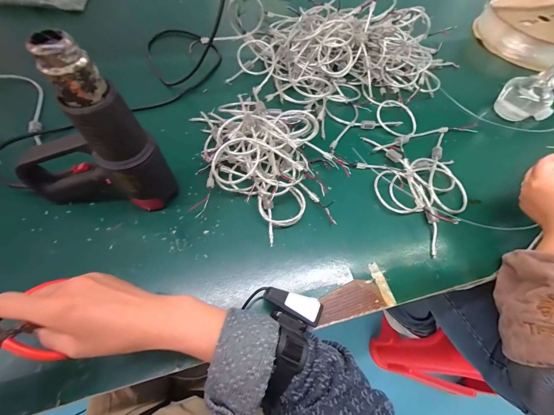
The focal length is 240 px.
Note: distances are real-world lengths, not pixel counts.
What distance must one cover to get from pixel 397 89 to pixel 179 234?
1.763 ft

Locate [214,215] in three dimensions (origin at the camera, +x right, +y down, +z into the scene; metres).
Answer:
(-0.097, 0.012, 0.371)

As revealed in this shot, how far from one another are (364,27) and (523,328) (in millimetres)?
583

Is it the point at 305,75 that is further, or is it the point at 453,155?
the point at 453,155

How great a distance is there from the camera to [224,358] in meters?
0.216

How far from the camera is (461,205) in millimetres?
410

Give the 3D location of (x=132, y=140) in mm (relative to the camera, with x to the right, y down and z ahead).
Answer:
(-165, -76, 271)

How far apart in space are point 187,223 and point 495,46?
3.061 feet

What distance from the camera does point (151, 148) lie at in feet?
0.973

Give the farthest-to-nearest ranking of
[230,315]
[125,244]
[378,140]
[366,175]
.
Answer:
[378,140] → [366,175] → [125,244] → [230,315]

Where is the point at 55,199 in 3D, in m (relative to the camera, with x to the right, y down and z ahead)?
(-0.318, -0.011, 0.342)

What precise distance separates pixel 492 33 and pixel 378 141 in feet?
1.770

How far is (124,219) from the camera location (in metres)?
0.354

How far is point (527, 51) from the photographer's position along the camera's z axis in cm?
62.7

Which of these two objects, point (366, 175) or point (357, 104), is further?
point (357, 104)

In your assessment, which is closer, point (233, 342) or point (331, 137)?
point (233, 342)

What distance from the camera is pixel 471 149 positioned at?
24.30 inches

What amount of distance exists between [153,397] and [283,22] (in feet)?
2.844

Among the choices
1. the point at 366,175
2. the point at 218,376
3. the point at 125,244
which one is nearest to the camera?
the point at 218,376

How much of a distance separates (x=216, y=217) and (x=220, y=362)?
0.205 meters

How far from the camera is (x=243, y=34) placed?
1.647ft

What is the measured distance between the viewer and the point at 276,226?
373mm

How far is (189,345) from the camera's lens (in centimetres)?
22.0
